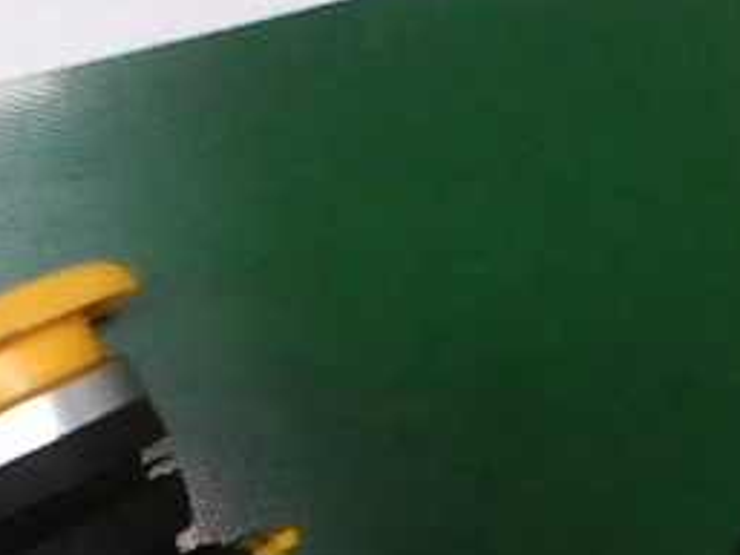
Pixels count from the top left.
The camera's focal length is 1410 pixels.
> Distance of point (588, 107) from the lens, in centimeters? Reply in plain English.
The depth of point (588, 107) is 22.5 centimeters.
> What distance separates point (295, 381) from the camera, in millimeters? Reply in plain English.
The distance from the camera to point (295, 381) is 203 millimeters.
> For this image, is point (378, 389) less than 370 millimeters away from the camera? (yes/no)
yes
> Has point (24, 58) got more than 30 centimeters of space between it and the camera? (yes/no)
no
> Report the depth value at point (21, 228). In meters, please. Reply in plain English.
In this image, the depth of point (21, 228) is roughly 0.198 meters.
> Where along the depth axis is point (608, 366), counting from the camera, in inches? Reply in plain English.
Seen from the camera, point (608, 366) lies at a depth of 8.5 inches.
